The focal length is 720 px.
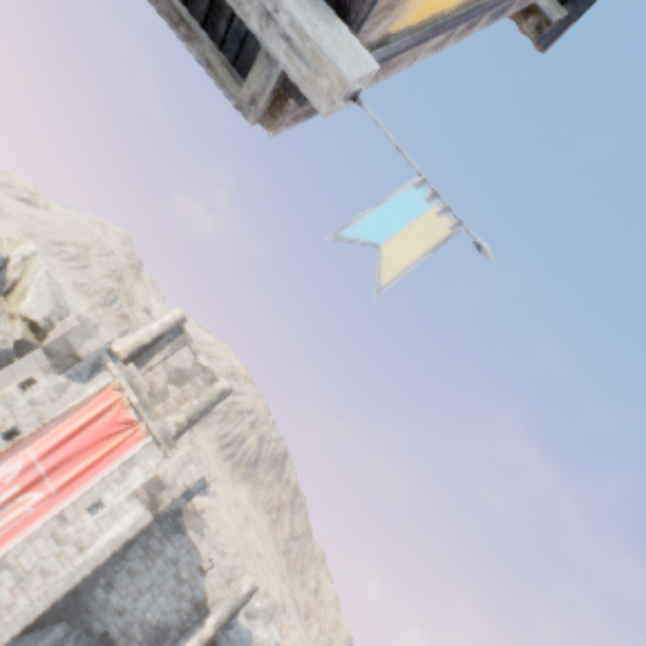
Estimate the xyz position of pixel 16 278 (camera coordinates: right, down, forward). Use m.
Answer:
(-15.09, -2.58, 36.81)

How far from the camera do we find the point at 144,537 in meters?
36.7

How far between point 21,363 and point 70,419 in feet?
10.5

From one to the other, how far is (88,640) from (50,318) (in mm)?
14463

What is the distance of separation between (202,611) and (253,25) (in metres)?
37.7

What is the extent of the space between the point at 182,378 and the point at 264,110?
1514 inches

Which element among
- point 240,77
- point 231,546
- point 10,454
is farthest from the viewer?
point 231,546

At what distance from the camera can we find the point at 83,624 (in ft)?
115

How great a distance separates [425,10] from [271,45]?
106 centimetres

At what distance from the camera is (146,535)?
36733 mm

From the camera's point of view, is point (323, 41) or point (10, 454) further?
point (10, 454)

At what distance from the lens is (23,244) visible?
38122 millimetres

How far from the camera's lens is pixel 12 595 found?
31.1 m

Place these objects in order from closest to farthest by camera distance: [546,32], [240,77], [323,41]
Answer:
[323,41]
[240,77]
[546,32]

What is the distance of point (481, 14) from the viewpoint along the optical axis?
161 inches

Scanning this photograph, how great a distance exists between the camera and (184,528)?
37604mm

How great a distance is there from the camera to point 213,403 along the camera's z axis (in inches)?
1623

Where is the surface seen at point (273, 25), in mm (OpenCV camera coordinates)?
(-199, -1231, 2790)

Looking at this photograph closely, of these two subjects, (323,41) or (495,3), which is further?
(495,3)

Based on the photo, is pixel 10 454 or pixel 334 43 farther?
pixel 10 454

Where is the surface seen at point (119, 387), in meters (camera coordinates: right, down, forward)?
(-9.03, 2.55, 33.96)

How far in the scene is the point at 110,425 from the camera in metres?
33.6

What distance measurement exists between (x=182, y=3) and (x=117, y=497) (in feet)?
106
